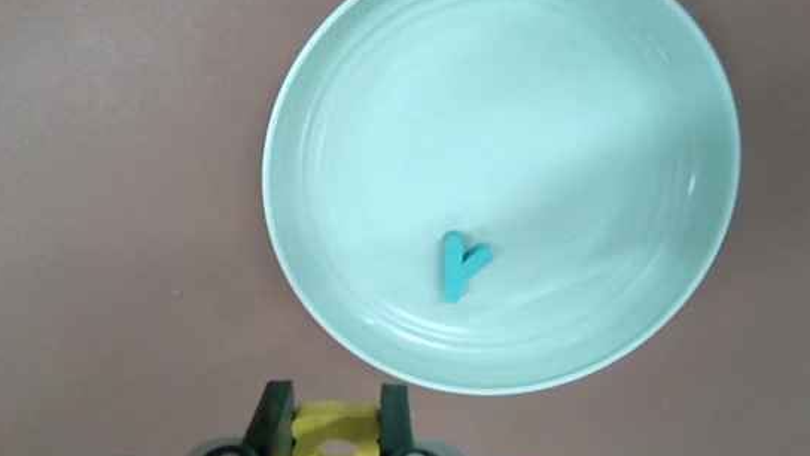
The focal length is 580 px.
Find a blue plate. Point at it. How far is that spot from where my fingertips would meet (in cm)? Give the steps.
Where the fingertips would meet: at (339, 419), depth ≈ 16.4 cm
Blue plate: at (511, 94), depth ≈ 24.9 cm
Ahead = object depth - fingertip depth = 24.9 - 16.4 = 8.5 cm
Right of the fingertips ≈ 6.9 cm
Down from the fingertips ≈ -10.9 cm
Total distance = √(ahead² + right² + down²) = √(8.5² + 6.9² + (-10.9)²) = 15.4 cm
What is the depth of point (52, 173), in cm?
27.7
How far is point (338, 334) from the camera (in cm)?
26.4
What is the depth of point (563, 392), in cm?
30.0
